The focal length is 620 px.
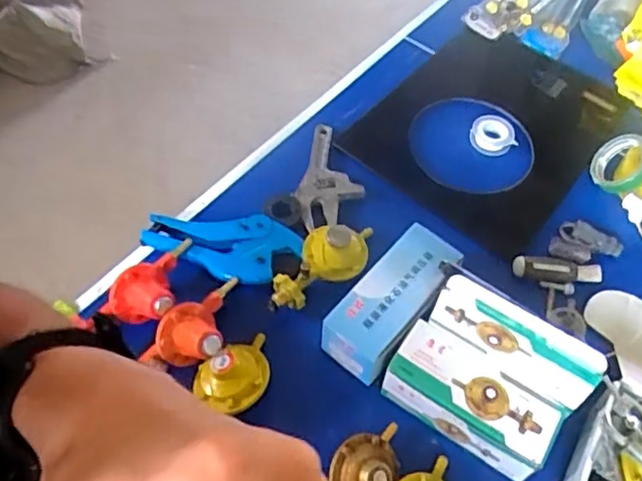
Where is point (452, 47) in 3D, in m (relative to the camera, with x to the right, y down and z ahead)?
(0.253, -0.369, 1.143)

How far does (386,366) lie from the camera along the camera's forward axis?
0.71m

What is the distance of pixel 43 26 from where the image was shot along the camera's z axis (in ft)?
7.23

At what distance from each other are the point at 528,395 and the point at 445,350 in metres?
0.10

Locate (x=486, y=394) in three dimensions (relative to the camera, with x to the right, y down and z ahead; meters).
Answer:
(0.179, 0.163, 0.679)

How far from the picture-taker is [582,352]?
0.63 metres

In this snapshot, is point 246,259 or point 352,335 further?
point 246,259

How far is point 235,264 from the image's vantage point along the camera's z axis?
0.84 metres

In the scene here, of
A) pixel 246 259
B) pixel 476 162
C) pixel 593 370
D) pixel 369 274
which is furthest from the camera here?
pixel 476 162

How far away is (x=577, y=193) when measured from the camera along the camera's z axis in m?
0.93

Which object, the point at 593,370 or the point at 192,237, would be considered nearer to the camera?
the point at 593,370

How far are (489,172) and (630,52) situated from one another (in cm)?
33.6

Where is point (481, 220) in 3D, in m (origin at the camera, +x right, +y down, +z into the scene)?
(0.349, -0.047, 1.329)

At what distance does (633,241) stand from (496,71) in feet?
1.41

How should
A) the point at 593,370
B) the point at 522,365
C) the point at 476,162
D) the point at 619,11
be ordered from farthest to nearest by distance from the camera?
the point at 619,11 → the point at 476,162 → the point at 522,365 → the point at 593,370

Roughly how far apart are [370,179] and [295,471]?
76.8 centimetres

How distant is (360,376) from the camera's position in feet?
2.47

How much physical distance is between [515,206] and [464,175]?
1.158 feet

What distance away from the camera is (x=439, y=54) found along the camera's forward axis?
1144 millimetres

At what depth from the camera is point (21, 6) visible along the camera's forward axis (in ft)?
7.08

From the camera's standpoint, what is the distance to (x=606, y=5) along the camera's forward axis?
3.690 ft

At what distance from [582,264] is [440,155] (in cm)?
27.8

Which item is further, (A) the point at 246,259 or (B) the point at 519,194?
(B) the point at 519,194
